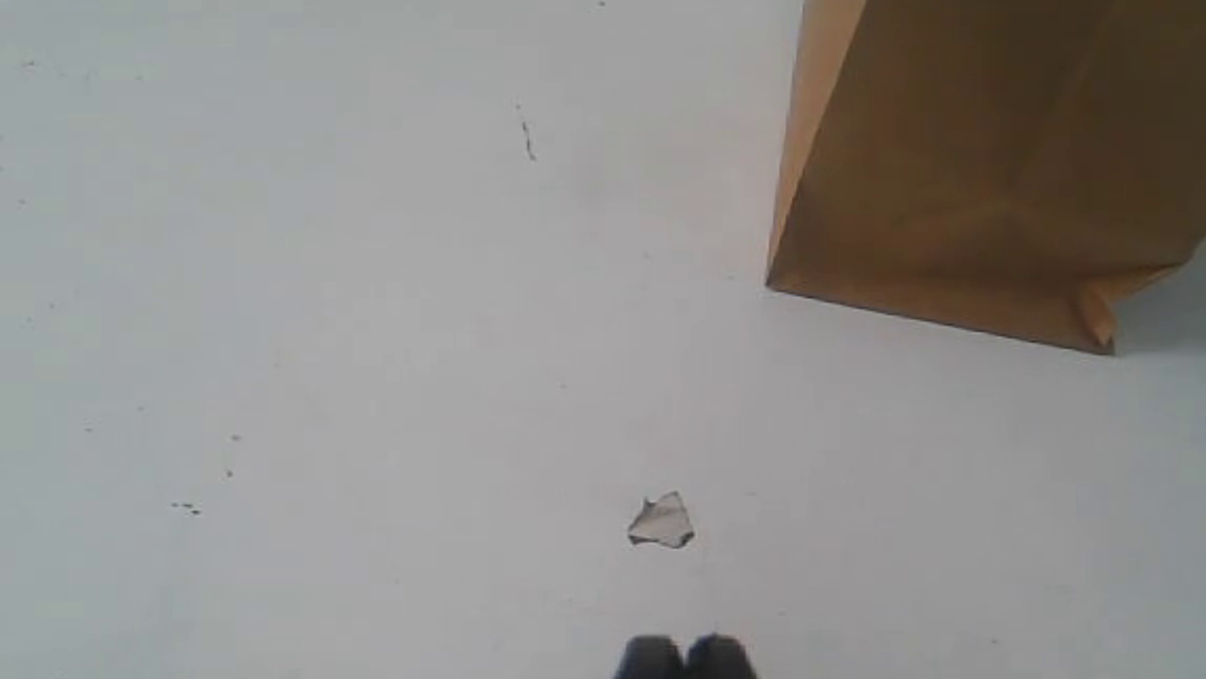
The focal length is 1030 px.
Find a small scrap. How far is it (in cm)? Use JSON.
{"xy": [662, 518], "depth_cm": 33.6}
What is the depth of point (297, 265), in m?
0.391
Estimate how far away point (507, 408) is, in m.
0.357
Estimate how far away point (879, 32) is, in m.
0.327
